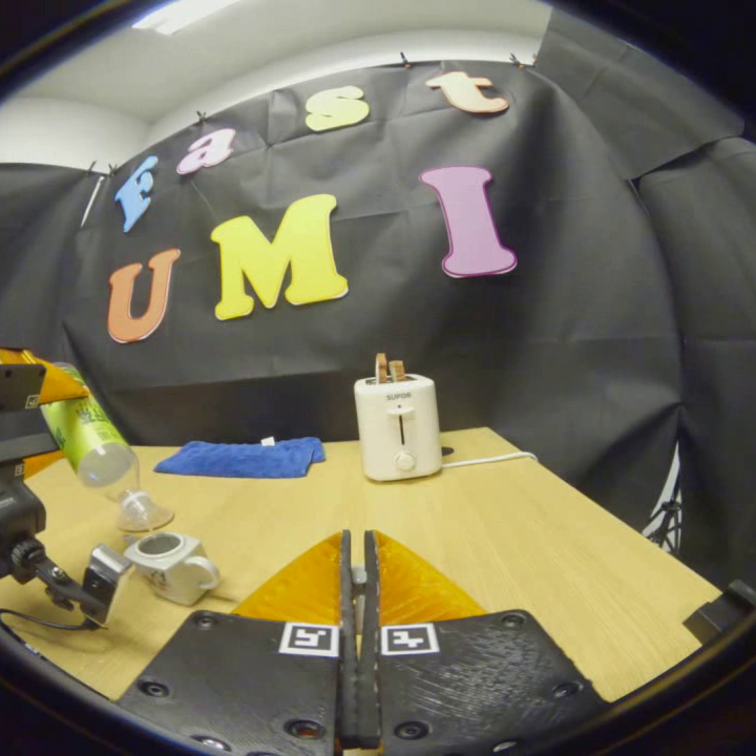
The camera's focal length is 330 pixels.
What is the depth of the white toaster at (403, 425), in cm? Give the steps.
Actual span ≈ 12.1 cm
Opposite edges: (358, 431), (438, 422)
Apparent span = sqrt((438 - 358)^2 + (431 - 422)^2) = 81 px
Distance = focal length * actual span / apparent span = 330 * 12.1 / 81 = 49.3 cm
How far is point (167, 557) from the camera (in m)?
0.191
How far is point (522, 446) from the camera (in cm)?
66.0
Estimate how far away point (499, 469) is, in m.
0.466
